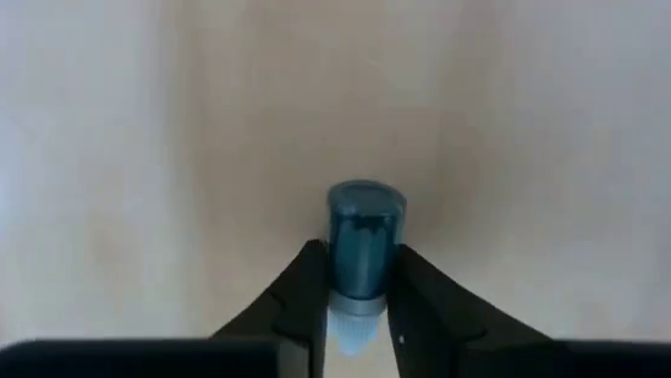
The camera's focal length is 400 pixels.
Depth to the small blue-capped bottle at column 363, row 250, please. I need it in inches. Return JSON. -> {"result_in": 3.6}
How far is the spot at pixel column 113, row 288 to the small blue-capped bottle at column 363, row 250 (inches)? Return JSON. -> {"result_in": 3.4}
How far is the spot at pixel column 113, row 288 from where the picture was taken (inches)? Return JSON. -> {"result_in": 4.9}
